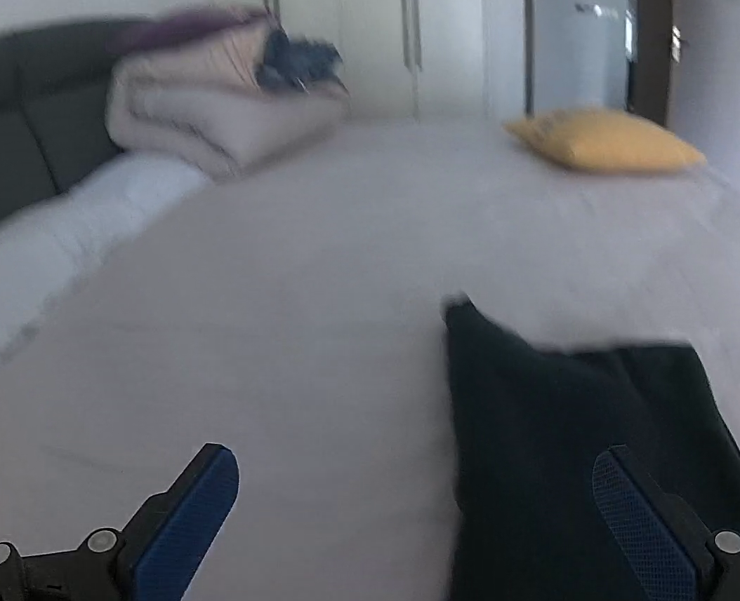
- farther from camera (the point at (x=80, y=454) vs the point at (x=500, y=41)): The point at (x=500, y=41).
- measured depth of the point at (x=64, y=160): 1099 mm.
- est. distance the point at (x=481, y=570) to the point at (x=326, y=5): 2543 mm.
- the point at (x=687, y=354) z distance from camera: 381 mm.
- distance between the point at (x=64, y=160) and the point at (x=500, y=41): 2438 mm.
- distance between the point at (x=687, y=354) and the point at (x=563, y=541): 273 mm.
